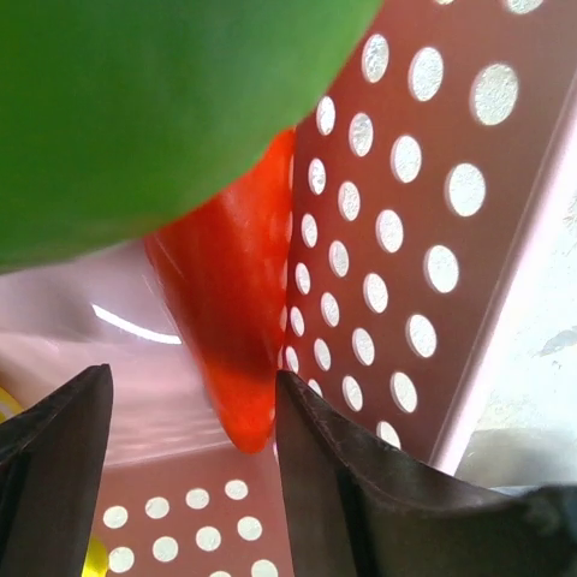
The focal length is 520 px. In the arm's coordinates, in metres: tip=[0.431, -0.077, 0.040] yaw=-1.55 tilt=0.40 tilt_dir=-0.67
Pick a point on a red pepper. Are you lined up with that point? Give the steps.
Red pepper: at (216, 253)
Where the gripper would land: (188, 364)
Offset right in the picture ≈ 0.004 m
Offset up in the picture ≈ 0.044 m
Picture right, in the arm's axes = (cos(yaw), sin(yaw)) = (cos(-1.55), sin(-1.55)) = (0.021, -1.000)
Picture up, in the arm's axes = (-sin(yaw), cos(yaw)) = (1.000, 0.021)
Move = offset right * picture right + offset up * picture up = 0.004 * (0.021, -1.000) + 0.044 * (1.000, 0.021) = (0.044, -0.003) m
Goal = tip + move = (0.431, -0.077) + (0.044, -0.003) = (0.475, -0.080) m
Length of the move = sqrt(0.044^2 + (-0.003)^2) = 0.044 m
Lined up (within 0.02 m)? 0.044 >= 0.02, so no
